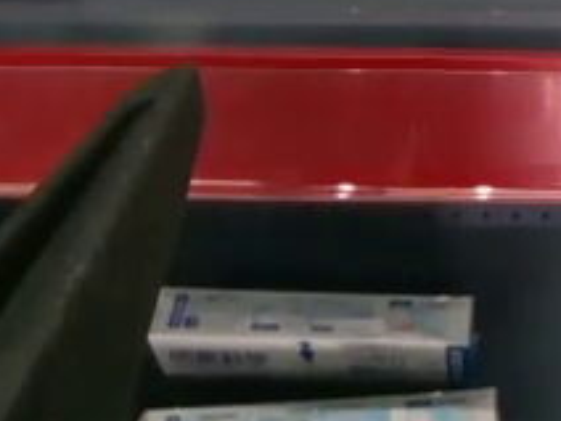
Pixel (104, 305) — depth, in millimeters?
roughly 98 millimeters
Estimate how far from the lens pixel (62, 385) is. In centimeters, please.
roughly 8.8 centimeters
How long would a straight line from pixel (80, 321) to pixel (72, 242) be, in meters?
roughly 0.010 meters
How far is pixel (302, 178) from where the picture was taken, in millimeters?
roughly 245 millimeters
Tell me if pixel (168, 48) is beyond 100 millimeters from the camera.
yes
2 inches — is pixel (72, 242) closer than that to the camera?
no
